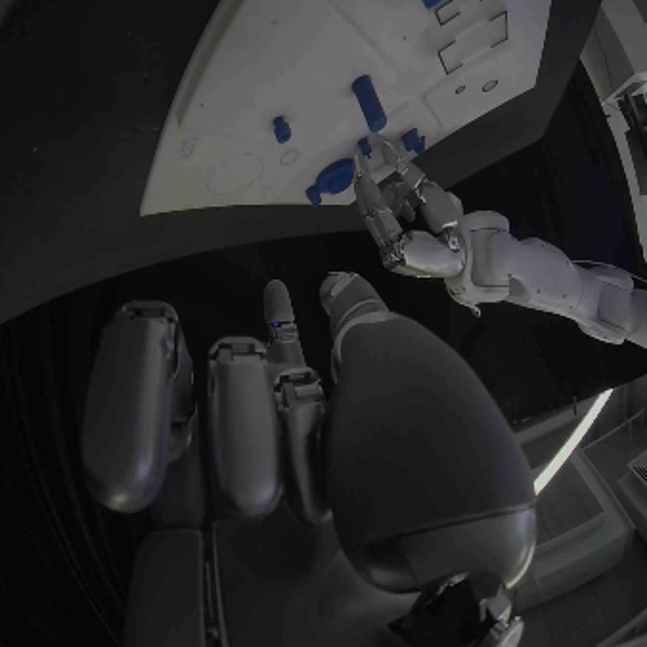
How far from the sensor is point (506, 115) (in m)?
0.339

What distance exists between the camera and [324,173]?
0.328 m

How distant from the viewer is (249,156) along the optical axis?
0.232 m

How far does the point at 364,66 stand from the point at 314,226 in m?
0.408

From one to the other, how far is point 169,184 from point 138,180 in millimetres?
30

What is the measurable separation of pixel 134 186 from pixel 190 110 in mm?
102

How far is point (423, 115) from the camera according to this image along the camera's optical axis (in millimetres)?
276

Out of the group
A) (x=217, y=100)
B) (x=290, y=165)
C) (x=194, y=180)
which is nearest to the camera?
(x=217, y=100)

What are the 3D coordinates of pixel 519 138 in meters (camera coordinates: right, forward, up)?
(0.492, 0.475, 0.390)

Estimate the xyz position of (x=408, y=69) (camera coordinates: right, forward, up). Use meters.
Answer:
(0.077, 0.193, 0.196)

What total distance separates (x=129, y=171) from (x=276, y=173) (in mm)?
164

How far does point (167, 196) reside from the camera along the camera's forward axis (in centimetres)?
22.0

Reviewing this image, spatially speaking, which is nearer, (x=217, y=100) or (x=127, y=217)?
(x=217, y=100)

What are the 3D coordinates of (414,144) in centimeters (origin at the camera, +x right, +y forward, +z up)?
(11.9, 30.1, 19.5)

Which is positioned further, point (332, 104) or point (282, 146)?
point (282, 146)

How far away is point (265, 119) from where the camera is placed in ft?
0.590

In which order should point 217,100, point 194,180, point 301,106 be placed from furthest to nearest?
point 194,180 → point 301,106 → point 217,100

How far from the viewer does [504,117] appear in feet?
1.137

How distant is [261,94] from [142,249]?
236mm

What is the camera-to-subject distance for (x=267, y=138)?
20.4 centimetres

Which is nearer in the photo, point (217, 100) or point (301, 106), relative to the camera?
point (217, 100)

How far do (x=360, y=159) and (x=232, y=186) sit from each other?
0.525ft

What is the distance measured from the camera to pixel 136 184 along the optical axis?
18.8cm
